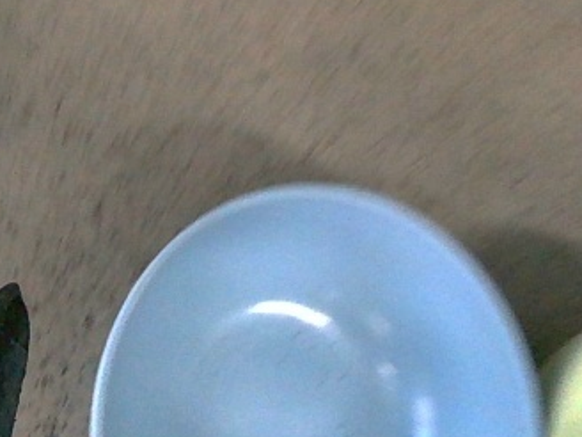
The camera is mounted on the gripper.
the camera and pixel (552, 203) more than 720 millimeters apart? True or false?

false

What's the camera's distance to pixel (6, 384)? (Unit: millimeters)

~91 millimeters

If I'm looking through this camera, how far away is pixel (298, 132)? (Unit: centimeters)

~27.8 centimeters

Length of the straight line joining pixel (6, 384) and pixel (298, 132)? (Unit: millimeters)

~198 millimeters

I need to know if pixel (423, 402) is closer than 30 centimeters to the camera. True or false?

true

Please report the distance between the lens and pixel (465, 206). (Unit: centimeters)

~29.8 centimeters

